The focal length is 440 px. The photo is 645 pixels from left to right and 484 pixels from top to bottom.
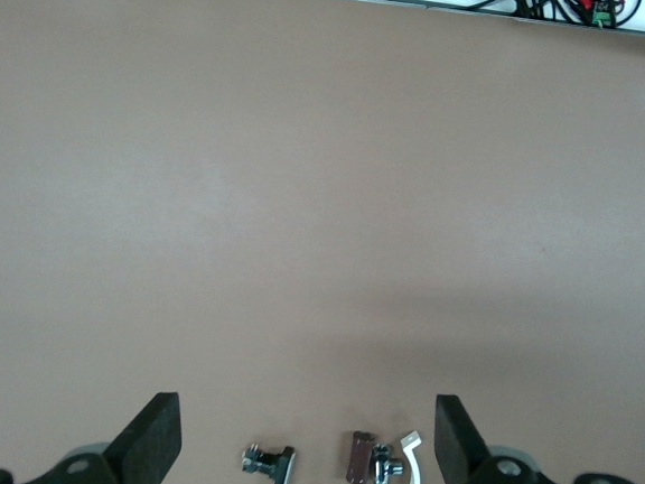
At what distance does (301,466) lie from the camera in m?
0.575

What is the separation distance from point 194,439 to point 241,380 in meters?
0.100

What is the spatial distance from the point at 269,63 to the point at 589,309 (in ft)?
1.823

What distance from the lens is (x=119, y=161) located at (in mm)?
574

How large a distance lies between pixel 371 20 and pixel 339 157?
19.0cm

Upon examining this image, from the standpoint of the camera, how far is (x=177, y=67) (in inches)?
22.80

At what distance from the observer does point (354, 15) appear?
0.589 m

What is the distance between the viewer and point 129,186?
574 millimetres

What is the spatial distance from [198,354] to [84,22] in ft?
1.497

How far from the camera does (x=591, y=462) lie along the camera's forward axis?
23.15 inches

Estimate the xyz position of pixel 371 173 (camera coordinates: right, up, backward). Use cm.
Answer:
(6.6, 9.2, -58.6)

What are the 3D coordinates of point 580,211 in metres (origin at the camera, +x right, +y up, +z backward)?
(0.361, 0.043, -0.595)

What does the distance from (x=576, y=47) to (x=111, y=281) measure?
710 millimetres

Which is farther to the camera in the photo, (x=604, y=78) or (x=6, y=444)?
(x=604, y=78)

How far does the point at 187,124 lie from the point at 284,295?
258 millimetres

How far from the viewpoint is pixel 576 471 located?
58.7 cm

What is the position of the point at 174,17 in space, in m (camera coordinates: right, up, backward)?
(-0.194, 0.294, -0.580)

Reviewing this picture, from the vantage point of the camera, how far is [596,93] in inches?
23.59

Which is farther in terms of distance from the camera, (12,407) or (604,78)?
(604,78)

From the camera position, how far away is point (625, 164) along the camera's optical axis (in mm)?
598
